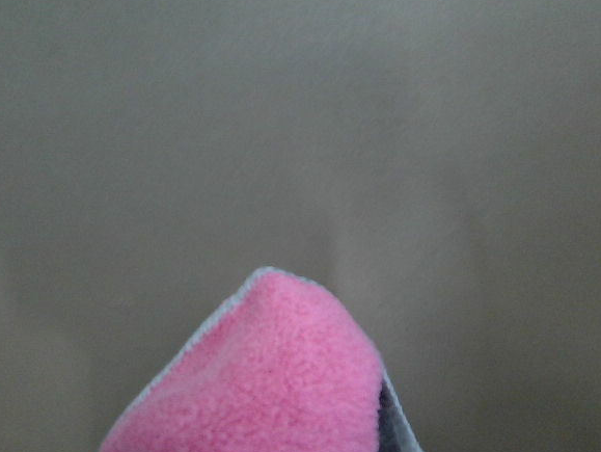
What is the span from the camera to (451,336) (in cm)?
20.9

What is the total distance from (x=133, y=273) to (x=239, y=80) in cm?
9.2

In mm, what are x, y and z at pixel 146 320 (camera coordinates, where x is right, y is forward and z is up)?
(-66, 204, -41)

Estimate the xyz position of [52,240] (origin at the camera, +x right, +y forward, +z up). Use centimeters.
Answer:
(-10.4, 19.9, -0.6)

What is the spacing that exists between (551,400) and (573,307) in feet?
0.140

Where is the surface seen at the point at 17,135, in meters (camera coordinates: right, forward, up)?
(-0.116, 0.194, 0.037)

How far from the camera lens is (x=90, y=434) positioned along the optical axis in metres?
0.209

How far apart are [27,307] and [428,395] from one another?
17.8cm

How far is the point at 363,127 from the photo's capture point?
198mm

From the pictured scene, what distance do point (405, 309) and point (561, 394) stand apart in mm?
80

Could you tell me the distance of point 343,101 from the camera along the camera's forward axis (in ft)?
0.645

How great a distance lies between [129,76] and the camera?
193 mm

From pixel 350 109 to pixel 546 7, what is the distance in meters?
0.088

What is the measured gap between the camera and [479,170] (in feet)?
0.661

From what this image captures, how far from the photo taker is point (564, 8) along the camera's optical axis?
195mm

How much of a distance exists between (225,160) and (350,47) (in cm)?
6.8

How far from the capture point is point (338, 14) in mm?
193

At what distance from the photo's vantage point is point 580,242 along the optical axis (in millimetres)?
205
